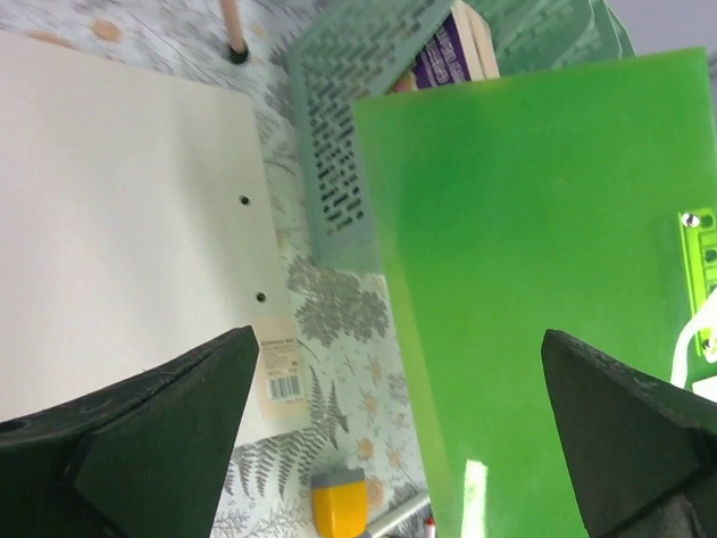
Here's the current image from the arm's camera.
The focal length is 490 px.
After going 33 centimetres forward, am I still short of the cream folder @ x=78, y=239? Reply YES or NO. NO.
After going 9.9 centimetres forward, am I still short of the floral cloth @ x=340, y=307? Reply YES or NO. YES.
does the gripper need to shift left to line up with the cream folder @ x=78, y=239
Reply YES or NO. YES.
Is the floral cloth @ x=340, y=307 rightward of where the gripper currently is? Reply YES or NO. NO.
